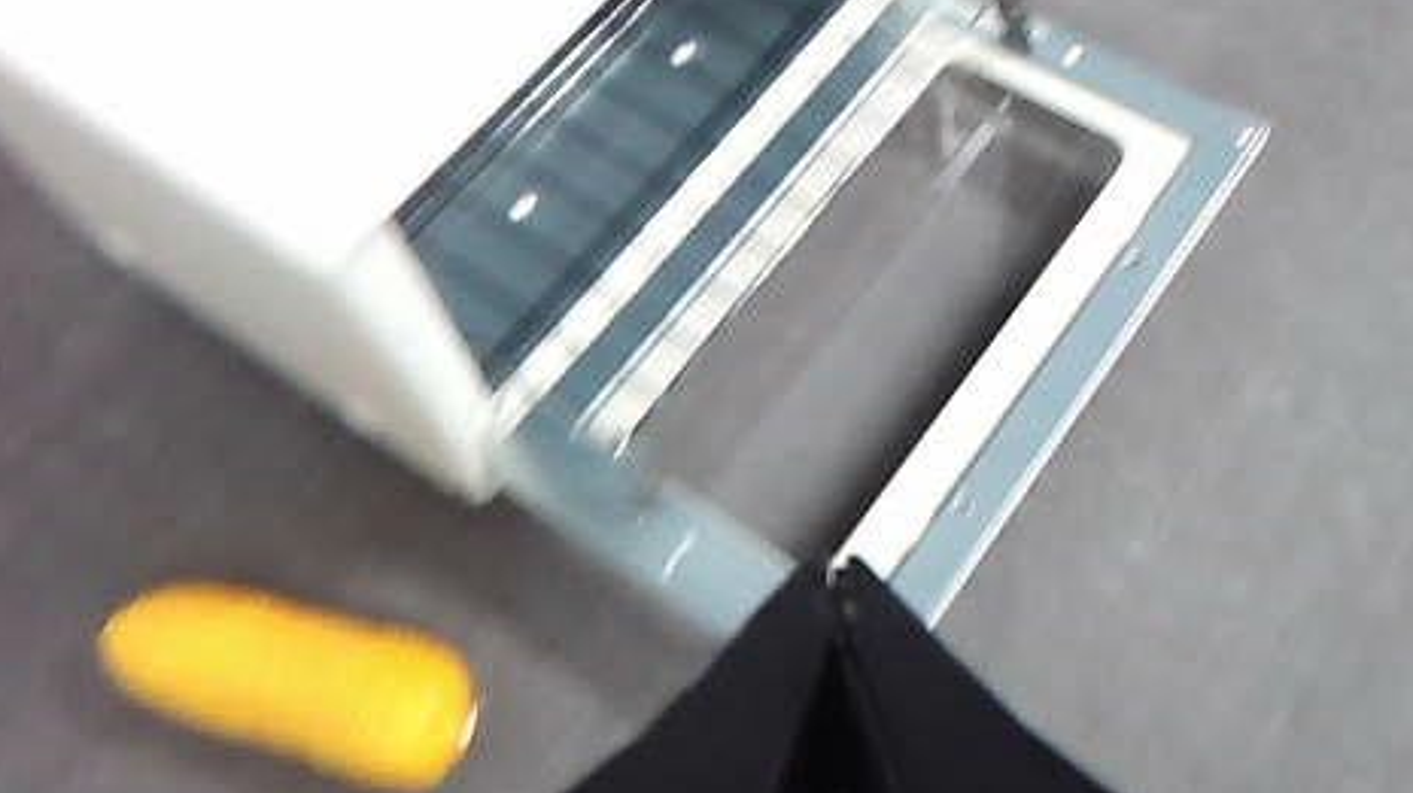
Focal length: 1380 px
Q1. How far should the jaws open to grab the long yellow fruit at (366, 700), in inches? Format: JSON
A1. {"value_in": 1.9}

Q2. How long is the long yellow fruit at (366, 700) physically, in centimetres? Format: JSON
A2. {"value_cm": 13.3}

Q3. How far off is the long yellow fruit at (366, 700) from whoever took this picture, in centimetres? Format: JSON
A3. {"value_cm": 45.3}

